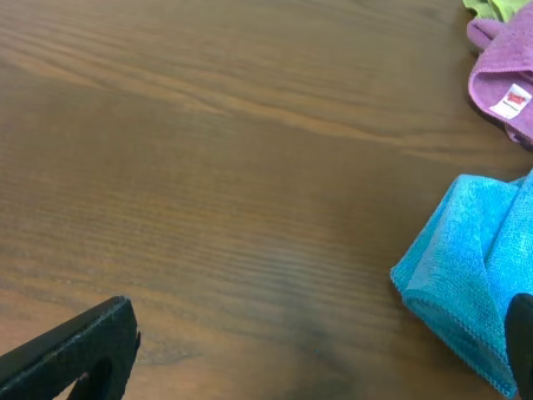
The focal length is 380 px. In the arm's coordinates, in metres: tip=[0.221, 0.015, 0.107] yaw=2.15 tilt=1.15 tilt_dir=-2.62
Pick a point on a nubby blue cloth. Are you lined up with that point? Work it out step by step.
Nubby blue cloth: pixel (531, 247)
Where the gripper would land, going straight down: below the picture
Error right in the picture ≈ 0.130 m
Error up in the picture ≈ 0.079 m
Picture right, in the arm's axes = (cos(yaw), sin(yaw)) = (cos(2.15), sin(2.15)) = (-0.547, 0.837)
Picture up, in the arm's axes = (-sin(yaw), cos(yaw)) = (-0.837, -0.547)
Move = error right × picture right + error up × picture up = 0.130 × (-0.547, 0.837) + 0.079 × (-0.837, -0.547) = (-0.137, 0.066) m
New position = tip + move = (0.221, 0.015) + (-0.137, 0.066) = (0.084, 0.081) m
Distance to move = √((-0.137)² + 0.066²) = 0.152 m
Lined up (within 0.02 m)? 0.152 ≥ 0.02, so no
